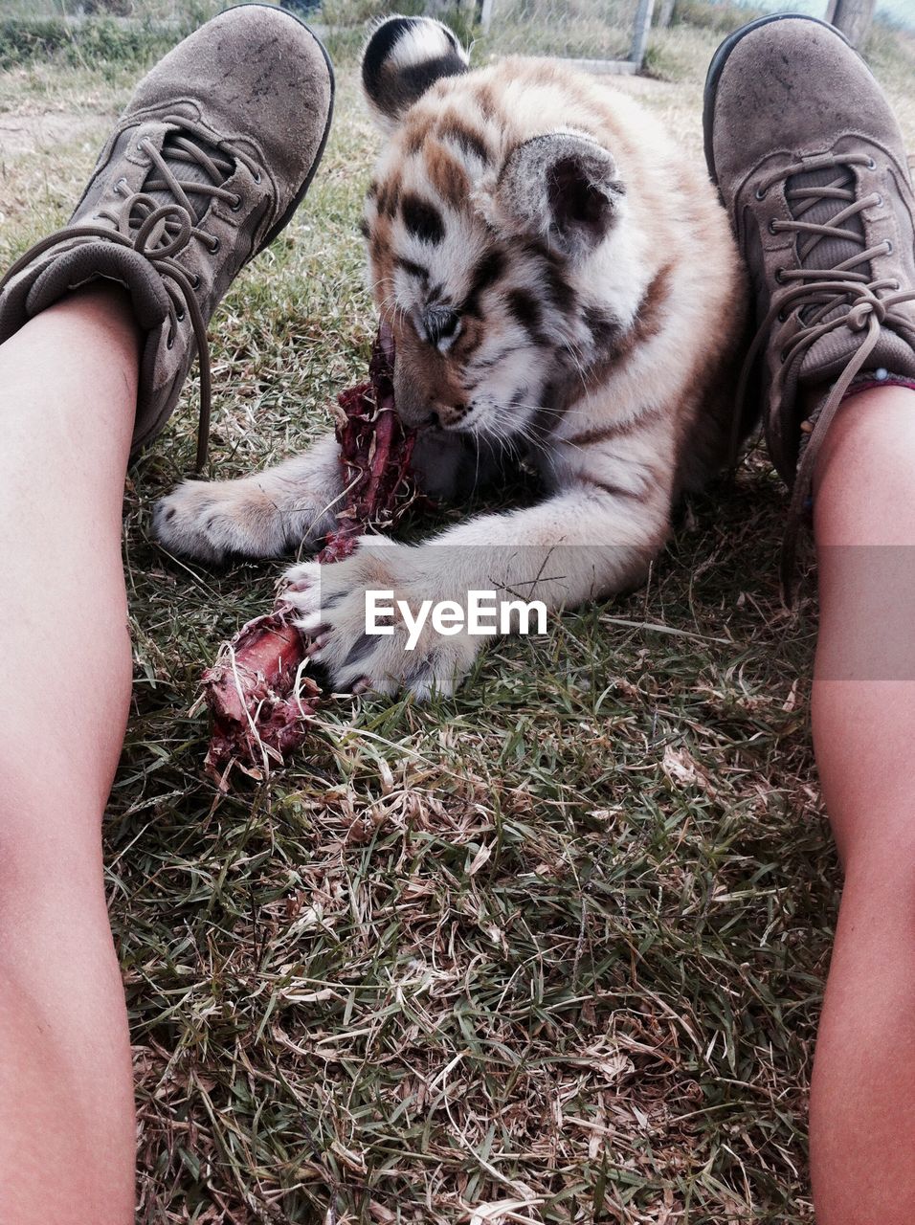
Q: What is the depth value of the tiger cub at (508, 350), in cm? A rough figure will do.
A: 75 cm
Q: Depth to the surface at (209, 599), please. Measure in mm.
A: 725 mm
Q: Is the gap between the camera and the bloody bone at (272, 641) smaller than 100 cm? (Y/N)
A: Y
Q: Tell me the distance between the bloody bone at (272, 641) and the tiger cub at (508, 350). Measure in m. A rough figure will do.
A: 0.20 m
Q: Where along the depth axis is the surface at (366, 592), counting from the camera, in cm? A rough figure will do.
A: 69 cm
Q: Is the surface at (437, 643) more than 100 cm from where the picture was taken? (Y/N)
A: N
